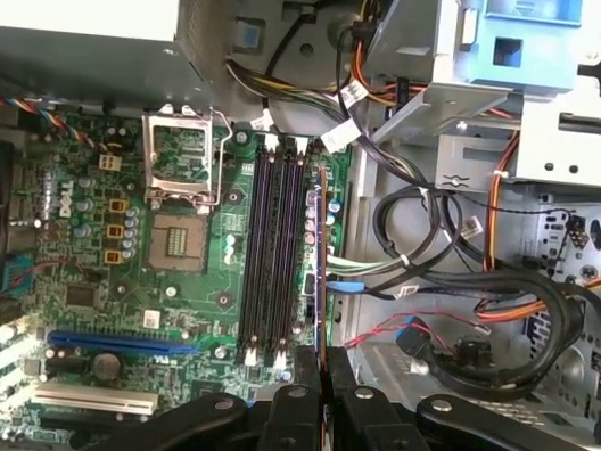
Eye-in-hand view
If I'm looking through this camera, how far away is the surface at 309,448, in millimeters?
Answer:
It's roughly 87mm from the lens.
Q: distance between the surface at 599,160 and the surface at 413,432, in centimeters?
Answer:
I get 15.0cm.
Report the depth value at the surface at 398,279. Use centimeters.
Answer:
Depth: 29.4cm.
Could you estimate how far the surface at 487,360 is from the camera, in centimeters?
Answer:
I'd say 30.6cm.
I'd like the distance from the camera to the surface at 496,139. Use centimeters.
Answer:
I'd estimate 28.6cm.
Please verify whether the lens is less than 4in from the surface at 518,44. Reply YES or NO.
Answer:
NO
